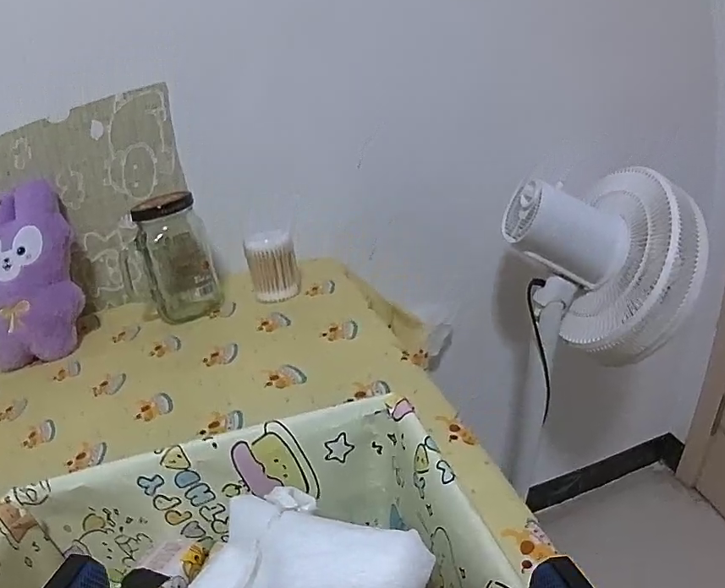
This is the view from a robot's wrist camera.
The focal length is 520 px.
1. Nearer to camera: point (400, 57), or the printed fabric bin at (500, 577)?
The printed fabric bin at (500, 577)
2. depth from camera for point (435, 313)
0.816 metres
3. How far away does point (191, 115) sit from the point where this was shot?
0.607 metres
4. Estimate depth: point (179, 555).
0.193 metres
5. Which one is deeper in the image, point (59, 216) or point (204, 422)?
Point (59, 216)
